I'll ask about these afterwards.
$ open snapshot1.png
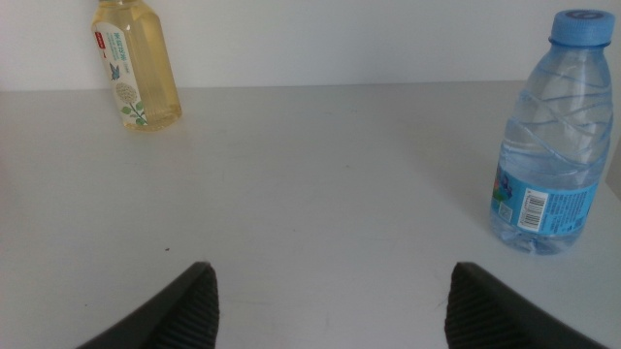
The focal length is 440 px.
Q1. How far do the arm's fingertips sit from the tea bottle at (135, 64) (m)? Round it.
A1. 0.45

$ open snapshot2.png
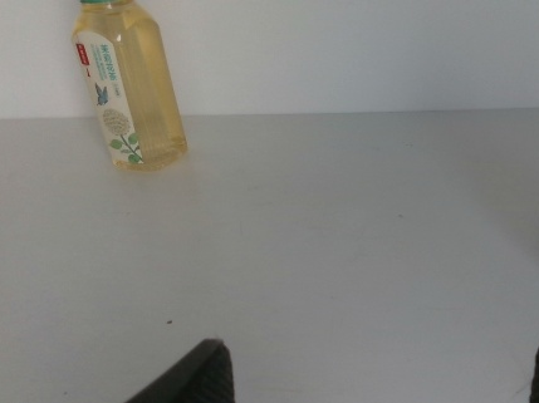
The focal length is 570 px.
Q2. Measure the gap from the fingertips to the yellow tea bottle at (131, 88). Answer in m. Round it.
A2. 0.45

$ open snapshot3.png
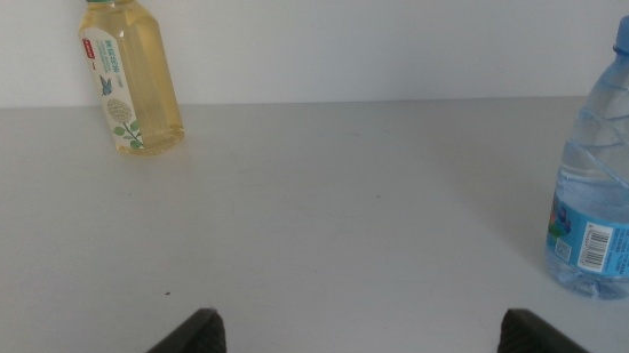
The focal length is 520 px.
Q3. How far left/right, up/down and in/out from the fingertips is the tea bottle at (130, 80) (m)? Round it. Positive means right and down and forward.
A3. [-0.20, -0.01, 0.40]

